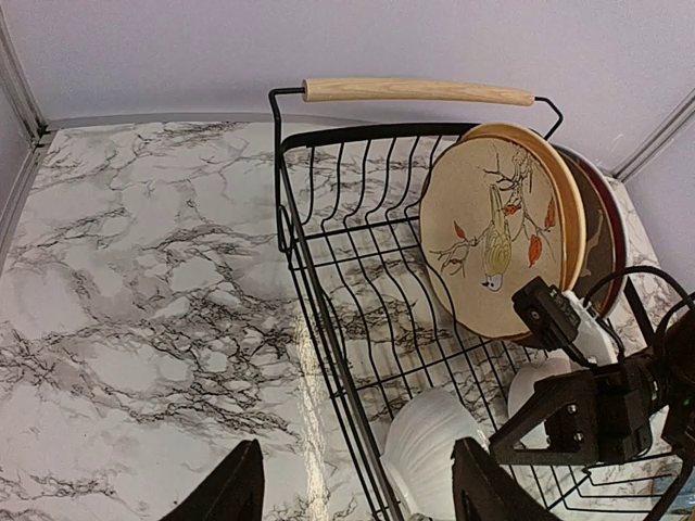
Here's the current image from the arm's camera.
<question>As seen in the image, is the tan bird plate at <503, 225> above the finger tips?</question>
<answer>Yes.</answer>
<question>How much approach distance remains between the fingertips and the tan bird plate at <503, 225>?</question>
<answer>23.3 centimeters.</answer>
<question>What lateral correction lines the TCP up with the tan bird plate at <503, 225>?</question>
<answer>13.0 centimeters to the right.</answer>
